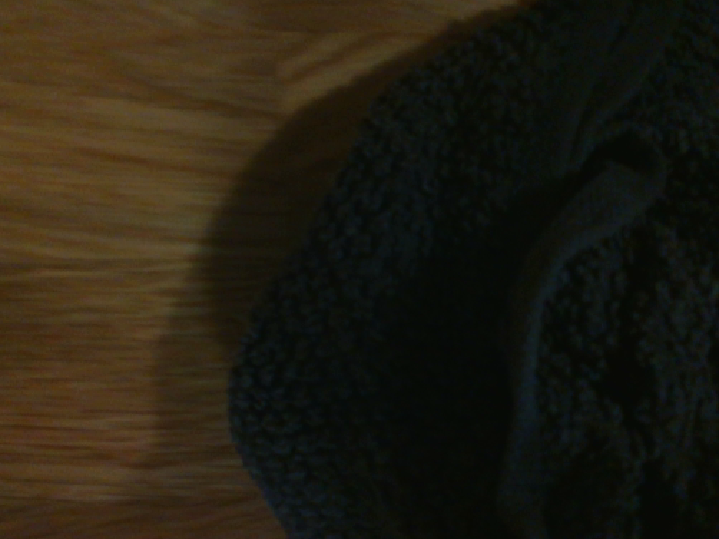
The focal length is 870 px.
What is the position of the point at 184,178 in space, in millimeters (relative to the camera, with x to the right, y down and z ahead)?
(-34, -18, 167)

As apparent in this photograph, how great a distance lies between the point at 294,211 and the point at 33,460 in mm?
68

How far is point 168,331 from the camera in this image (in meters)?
0.166

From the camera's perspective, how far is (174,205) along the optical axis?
0.167 metres

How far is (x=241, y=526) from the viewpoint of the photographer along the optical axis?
168mm

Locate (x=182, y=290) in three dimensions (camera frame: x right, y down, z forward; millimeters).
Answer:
(-34, 4, 167)

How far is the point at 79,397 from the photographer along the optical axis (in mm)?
164

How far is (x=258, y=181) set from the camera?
0.170 metres

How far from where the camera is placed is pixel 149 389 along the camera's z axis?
6.52 inches

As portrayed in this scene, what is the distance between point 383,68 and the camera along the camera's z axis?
0.573ft

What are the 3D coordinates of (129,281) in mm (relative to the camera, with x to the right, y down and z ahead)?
(-44, 2, 165)

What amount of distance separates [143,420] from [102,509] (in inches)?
0.71

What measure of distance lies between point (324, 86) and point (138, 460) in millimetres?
81

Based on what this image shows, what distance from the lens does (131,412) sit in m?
0.165

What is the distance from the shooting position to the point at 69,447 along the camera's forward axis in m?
0.163

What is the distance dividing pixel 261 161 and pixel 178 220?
0.020 meters
